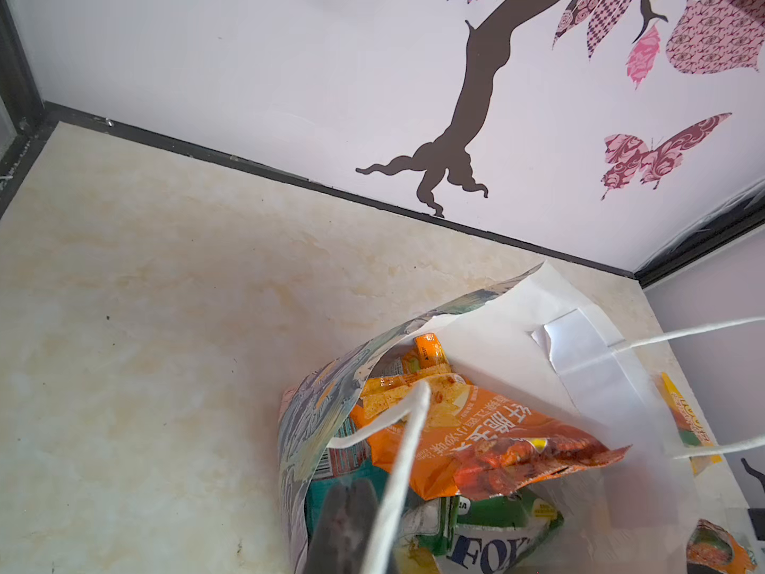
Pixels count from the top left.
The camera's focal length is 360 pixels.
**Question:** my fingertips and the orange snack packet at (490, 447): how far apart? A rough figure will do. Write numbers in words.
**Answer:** one hundred twenty-seven millimetres

